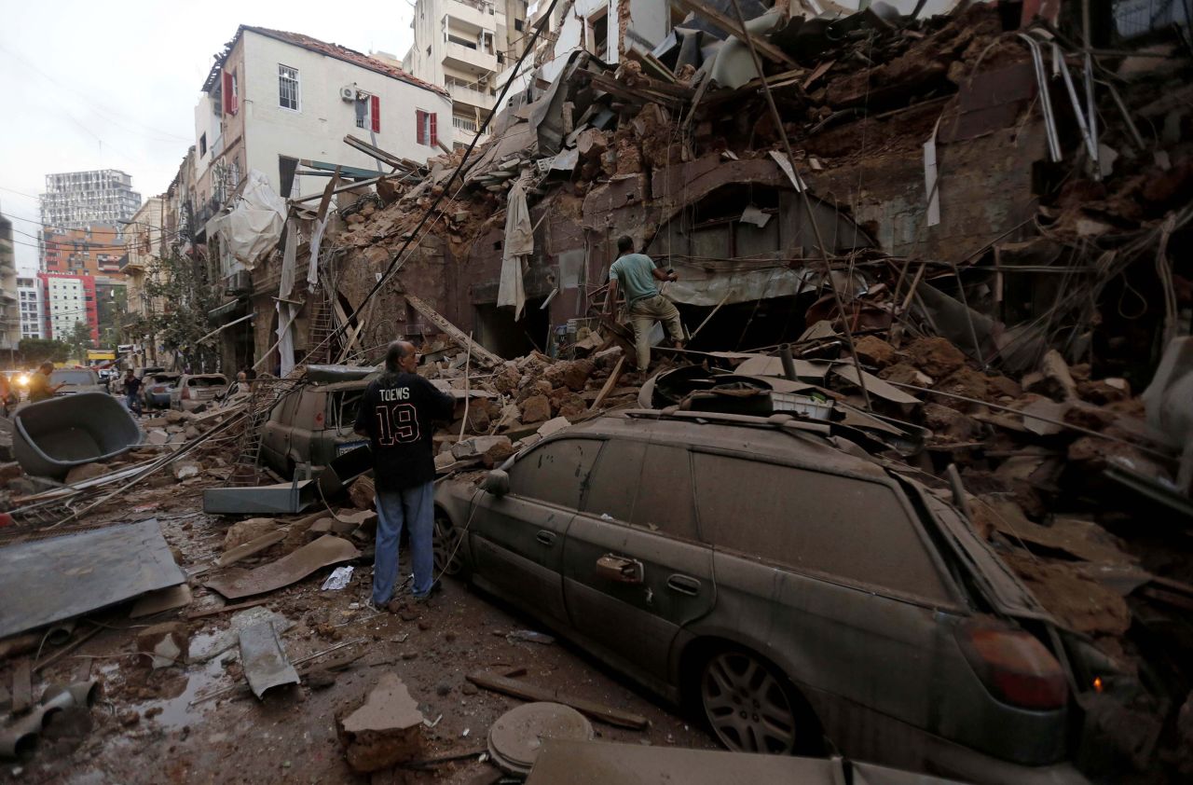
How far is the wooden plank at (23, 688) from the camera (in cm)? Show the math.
Edges: (20, 660), (22, 712)
Actual size ~ 27.1 cm
Apparent size = sqrt((22 - 20)**2 + (712 - 660)**2) = 52 px
Focal length ~ 560 px
Depth = focal length * actual size / apparent size = 560 * 27.1 / 52 = 291.8 cm
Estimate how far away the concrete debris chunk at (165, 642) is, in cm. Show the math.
Edges: (136, 645), (189, 645)
Actual size ~ 32.3 cm
Apparent size = 189 - 136 = 53 px
Depth = focal length * actual size / apparent size = 560 * 32.3 / 53 = 341.3 cm
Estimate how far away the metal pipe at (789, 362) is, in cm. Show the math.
Edges: (784, 344), (792, 381)
Actual size ~ 34.2 cm
Apparent size = sqrt((792 - 784)**2 + (381 - 344)**2) = 38 px
Depth = focal length * actual size / apparent size = 560 * 34.2 / 38 = 504.0 cm
